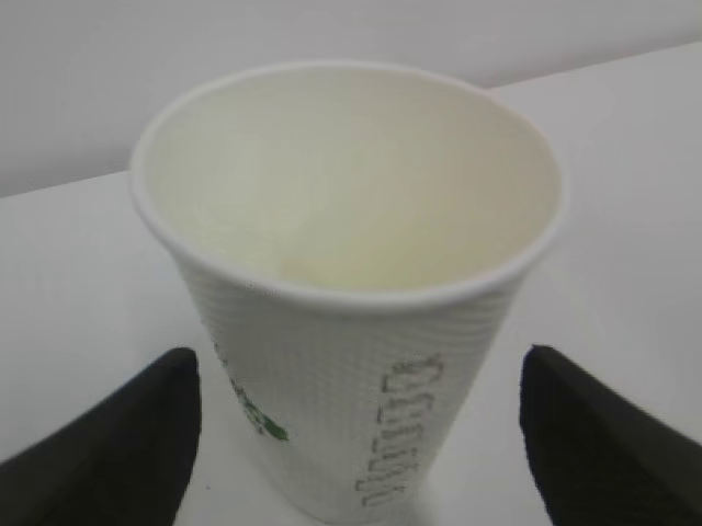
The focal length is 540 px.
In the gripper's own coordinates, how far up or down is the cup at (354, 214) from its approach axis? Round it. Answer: 2 cm up
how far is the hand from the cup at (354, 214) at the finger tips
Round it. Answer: 6 cm
